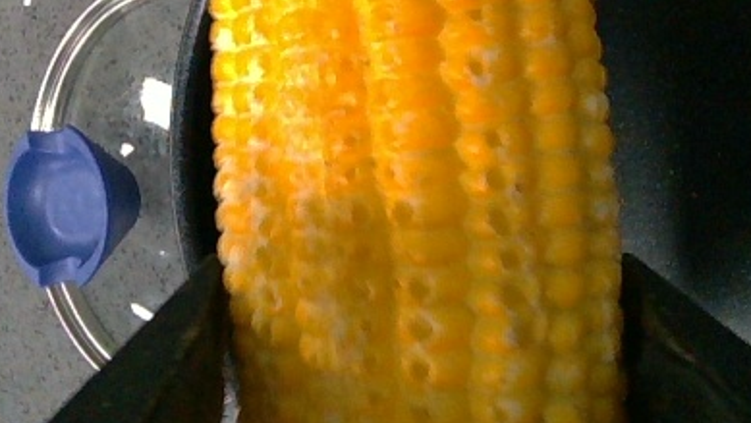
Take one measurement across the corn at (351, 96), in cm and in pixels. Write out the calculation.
Real size ≈ 4.5 cm
Edges: (214, 107), (604, 78)
Size in the image = √((604 − 214)² + (107 − 78)²) = 391 px
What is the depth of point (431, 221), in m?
0.077
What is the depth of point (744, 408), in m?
0.069
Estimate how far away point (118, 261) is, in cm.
31.7
